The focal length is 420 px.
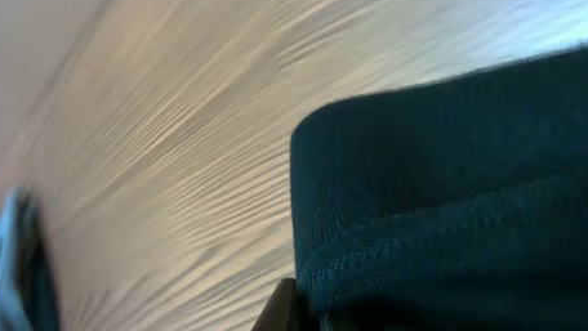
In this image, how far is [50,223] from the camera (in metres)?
0.521

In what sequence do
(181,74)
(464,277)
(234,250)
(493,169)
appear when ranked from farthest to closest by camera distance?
(181,74)
(234,250)
(493,169)
(464,277)

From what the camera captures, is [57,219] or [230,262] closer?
[230,262]

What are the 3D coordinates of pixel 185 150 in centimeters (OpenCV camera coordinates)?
(-8.2, -1.2, 32.0)

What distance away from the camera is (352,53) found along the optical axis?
0.703ft

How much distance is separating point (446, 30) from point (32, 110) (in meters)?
0.544

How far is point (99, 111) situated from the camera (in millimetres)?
414

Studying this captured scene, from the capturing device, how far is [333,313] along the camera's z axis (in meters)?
0.074

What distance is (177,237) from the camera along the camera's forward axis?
33.3 centimetres

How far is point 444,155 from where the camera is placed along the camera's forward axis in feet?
0.545

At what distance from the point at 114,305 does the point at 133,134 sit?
172mm

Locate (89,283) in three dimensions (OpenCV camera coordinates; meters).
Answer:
(-0.215, 0.125, 0.452)

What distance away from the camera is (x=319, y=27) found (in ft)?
0.746

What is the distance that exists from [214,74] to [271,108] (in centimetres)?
6.2

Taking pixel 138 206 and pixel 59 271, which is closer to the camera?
pixel 138 206

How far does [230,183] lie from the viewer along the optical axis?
0.287 meters

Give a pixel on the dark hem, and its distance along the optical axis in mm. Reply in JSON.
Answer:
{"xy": [519, 202], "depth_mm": 138}

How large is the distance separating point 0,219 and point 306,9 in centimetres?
50.8
